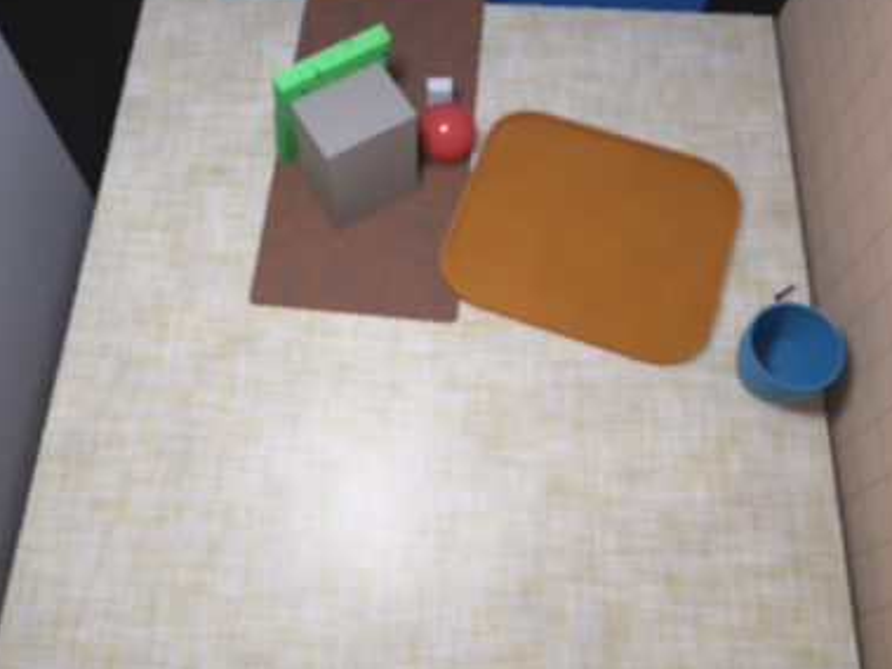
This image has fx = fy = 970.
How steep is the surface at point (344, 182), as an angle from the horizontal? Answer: approximately 90°
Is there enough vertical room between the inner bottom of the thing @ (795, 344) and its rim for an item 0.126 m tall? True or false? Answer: false
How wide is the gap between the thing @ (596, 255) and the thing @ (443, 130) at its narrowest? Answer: approximately 0.012 m
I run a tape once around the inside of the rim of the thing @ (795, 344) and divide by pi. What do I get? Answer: approximately 0.084 m
